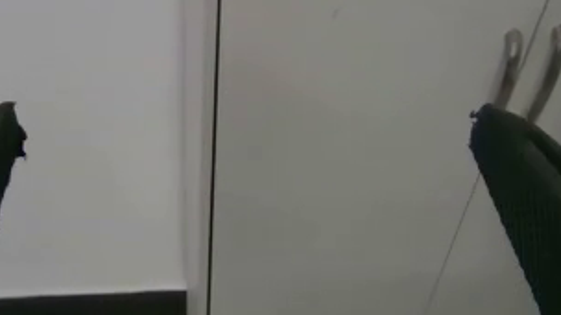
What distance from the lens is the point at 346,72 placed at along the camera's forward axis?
38.8 cm

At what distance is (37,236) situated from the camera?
718 mm

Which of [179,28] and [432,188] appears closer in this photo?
[432,188]

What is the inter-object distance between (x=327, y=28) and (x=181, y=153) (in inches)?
13.80

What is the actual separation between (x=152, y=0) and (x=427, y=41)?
29.5cm

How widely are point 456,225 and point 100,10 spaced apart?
381 millimetres

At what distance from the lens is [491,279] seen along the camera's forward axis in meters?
0.560

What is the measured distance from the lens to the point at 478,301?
582mm

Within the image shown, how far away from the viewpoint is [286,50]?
1.201ft

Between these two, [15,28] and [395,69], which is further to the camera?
[15,28]

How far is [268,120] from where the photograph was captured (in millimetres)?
396

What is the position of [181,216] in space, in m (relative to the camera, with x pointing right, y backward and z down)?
(-0.127, -0.744, 0.074)

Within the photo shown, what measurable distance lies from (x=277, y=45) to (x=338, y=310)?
0.291 metres

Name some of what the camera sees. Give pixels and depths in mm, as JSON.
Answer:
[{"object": "closed cabinet", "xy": [353, 288], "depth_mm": 538}]

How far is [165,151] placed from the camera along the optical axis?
0.678 metres

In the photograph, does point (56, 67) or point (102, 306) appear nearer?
point (56, 67)

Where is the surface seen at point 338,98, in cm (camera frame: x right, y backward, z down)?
(3.6, -39.9, -3.9)

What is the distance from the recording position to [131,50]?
596 mm
